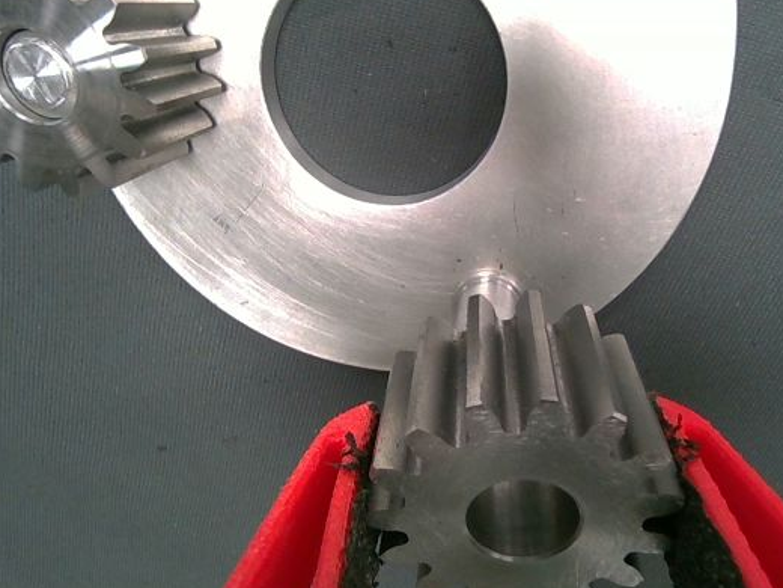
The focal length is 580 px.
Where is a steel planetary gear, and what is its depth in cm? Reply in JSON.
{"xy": [524, 465], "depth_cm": 7.3}
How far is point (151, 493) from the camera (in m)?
0.178
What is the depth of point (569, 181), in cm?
12.3
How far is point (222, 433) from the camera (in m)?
0.166
